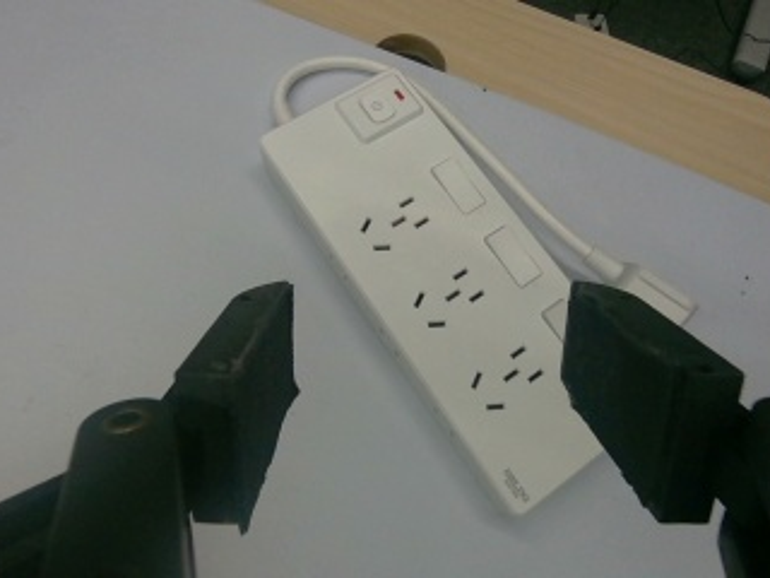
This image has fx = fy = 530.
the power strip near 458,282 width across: 87 millimeters
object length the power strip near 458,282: 209 millimeters
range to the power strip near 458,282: 242 millimeters
